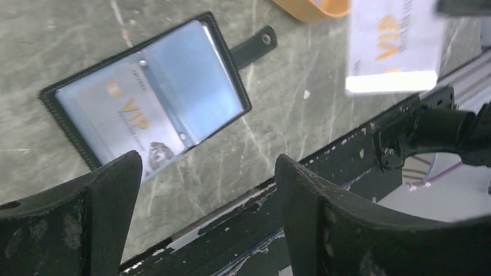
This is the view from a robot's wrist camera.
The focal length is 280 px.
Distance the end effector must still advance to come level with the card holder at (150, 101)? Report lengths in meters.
0.078 m ahead.

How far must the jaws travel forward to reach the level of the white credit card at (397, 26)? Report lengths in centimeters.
Looks like 7.3 cm.

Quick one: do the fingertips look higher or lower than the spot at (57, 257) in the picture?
The fingertips are higher in the picture.

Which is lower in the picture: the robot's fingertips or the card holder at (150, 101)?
The robot's fingertips are lower in the picture.

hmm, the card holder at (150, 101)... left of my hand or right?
Left.

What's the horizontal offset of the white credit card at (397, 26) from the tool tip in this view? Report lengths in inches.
From here, 4.5 in to the right.

